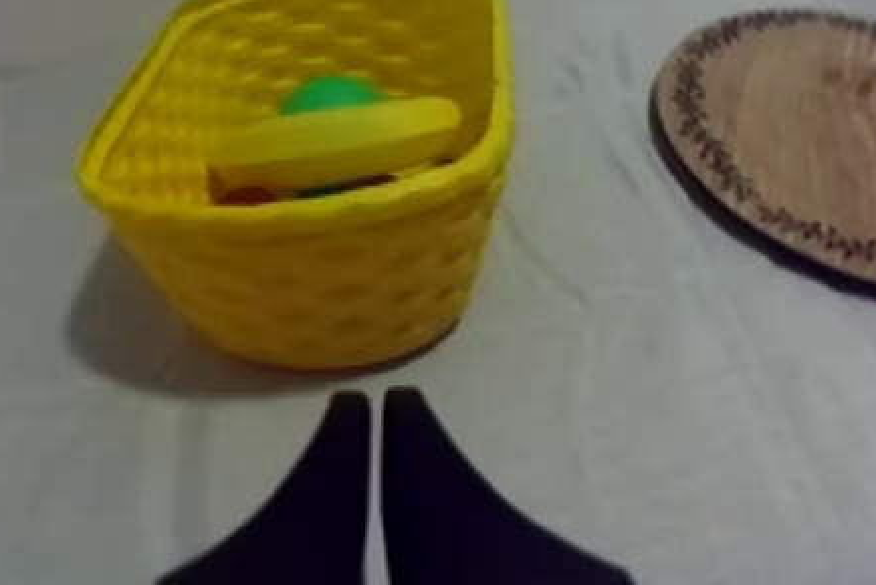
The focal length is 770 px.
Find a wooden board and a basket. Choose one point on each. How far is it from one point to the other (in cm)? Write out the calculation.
Wooden board: pixel (845, 127), depth ~ 38.8 cm
Basket: pixel (322, 282), depth ~ 29.1 cm
Difference across the image ~ 31.4 cm
Depth difference = 38.8 - 29.1 = 9.7 cm
Distance = sqrt(difference across the image**2 + depth difference**2) = sqrt(31.4**2 + 9.7**2) = 32.9 cm
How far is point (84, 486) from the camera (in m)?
0.305
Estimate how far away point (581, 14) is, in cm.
55.3
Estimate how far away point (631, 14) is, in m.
0.543
